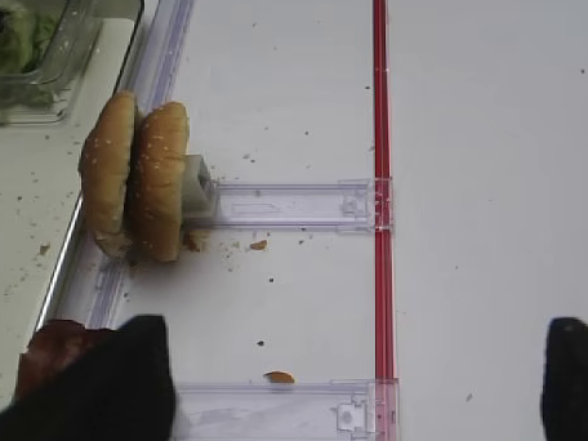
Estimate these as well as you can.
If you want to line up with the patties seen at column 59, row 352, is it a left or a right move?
Left, that's it.
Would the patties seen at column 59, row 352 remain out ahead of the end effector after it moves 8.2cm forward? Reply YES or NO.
YES
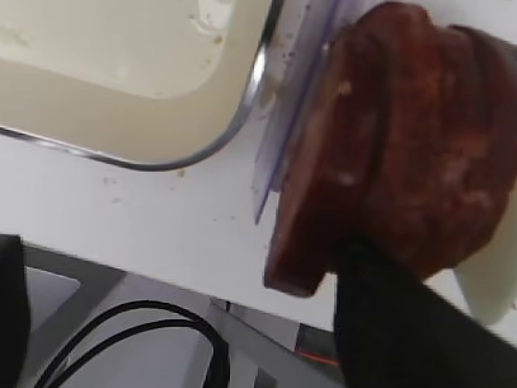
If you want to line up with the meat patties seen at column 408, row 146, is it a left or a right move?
Right, that's it.
